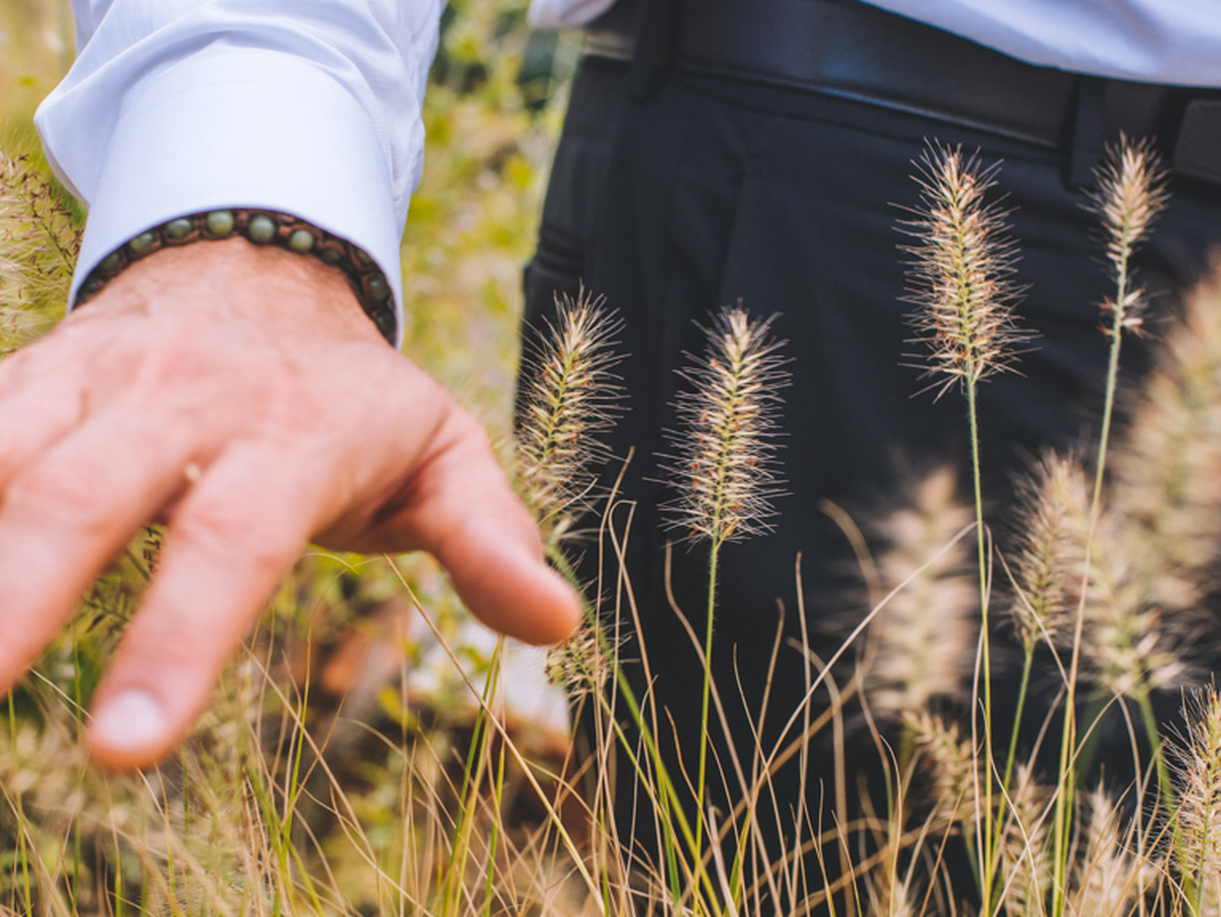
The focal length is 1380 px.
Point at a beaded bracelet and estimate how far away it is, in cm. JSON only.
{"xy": [260, 235], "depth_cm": 35.1}
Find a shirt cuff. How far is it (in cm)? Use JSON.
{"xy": [243, 155], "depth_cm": 36.0}
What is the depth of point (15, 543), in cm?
25.6
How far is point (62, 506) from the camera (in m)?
0.26
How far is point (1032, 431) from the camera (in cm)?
52.9
